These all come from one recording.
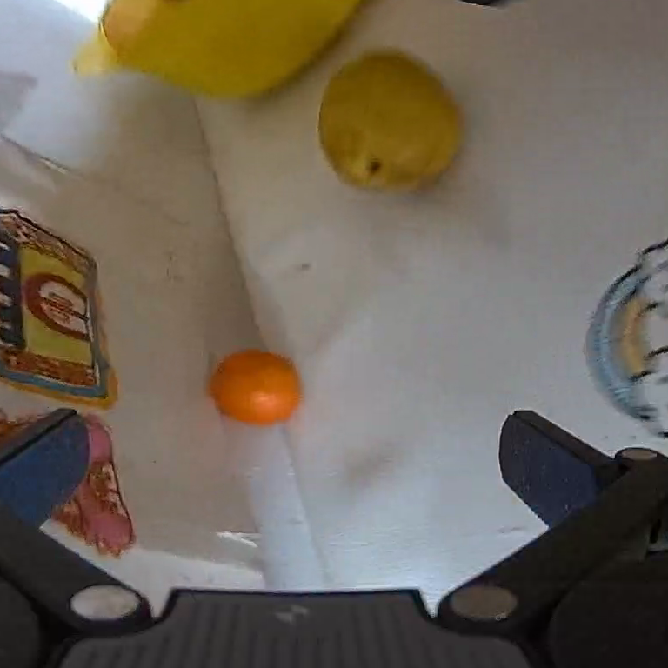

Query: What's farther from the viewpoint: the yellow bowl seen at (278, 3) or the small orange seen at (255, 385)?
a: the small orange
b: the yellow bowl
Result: b
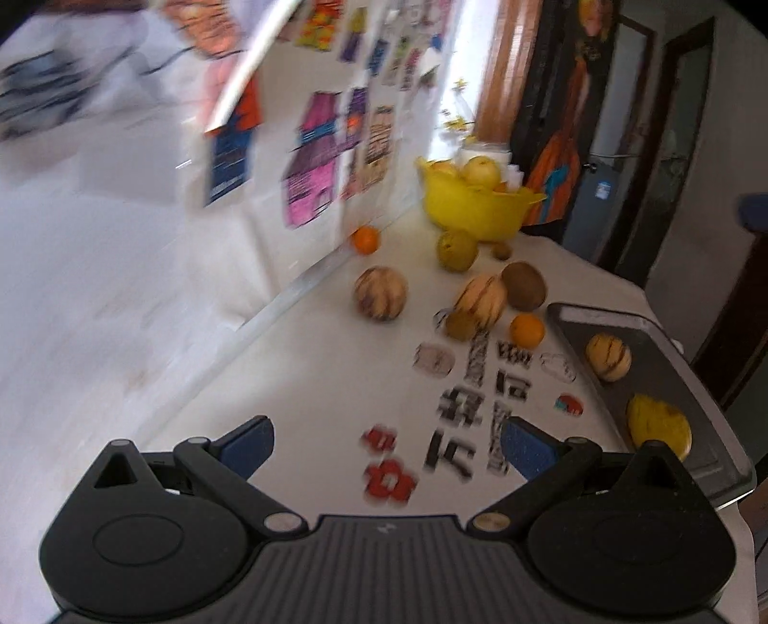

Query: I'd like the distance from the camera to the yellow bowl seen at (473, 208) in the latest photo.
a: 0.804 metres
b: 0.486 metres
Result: b
